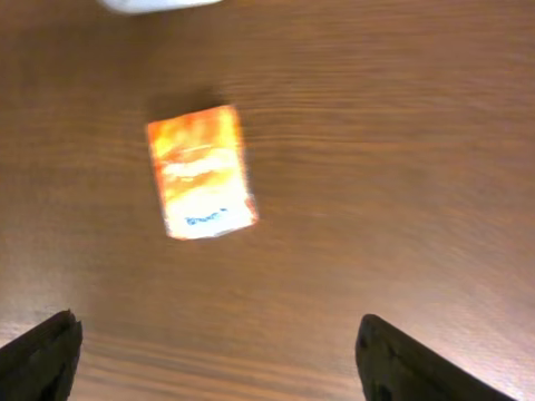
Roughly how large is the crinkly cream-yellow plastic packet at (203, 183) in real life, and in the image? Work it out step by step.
Real span ≈ 7.5 cm
Edges: (190, 114), (214, 235)
Apparent span = √((214 − 190)² + (235 − 114)²) = 123 px
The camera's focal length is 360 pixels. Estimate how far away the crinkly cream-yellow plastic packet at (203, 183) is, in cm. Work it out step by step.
Depth = focal length × real span / apparent span = 360 × 7.5 / 123 = 22.0 cm
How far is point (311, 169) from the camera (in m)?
0.231
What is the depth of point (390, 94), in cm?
22.0
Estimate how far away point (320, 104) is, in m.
0.229
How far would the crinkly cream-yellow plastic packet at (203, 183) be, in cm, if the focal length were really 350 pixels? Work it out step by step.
Depth = focal length × real span / apparent span = 350 × 7.5 / 123 = 21.3 cm
